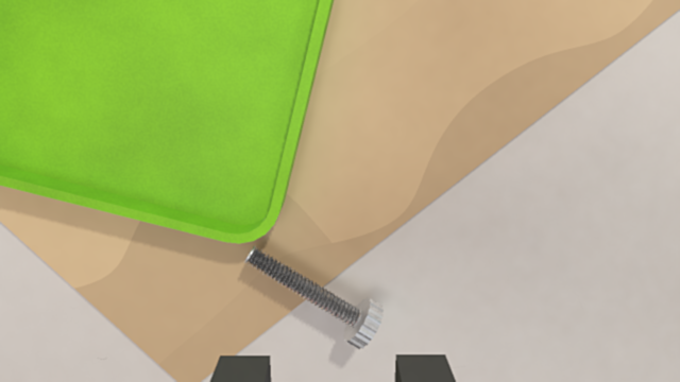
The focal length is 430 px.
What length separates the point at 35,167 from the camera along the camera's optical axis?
6.47 inches

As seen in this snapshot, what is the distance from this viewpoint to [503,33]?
0.15 metres

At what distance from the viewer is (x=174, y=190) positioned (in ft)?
0.55

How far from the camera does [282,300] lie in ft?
0.59

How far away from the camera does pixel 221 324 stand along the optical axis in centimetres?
18.4

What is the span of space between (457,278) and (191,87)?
0.13 metres

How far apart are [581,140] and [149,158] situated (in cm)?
16.4

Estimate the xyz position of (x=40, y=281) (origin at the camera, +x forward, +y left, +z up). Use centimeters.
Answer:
(18.3, 12.6, -3.8)

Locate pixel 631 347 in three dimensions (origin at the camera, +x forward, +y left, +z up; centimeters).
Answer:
(18.8, -12.6, -6.8)

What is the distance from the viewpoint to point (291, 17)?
150 millimetres

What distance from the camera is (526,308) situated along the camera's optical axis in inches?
7.22

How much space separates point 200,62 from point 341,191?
0.228 ft

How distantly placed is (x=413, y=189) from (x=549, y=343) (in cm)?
9.3

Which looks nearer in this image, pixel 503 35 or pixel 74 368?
pixel 503 35

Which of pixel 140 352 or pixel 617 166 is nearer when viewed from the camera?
pixel 617 166

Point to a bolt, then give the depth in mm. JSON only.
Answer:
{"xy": [355, 317], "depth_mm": 169}

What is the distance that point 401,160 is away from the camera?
0.542ft
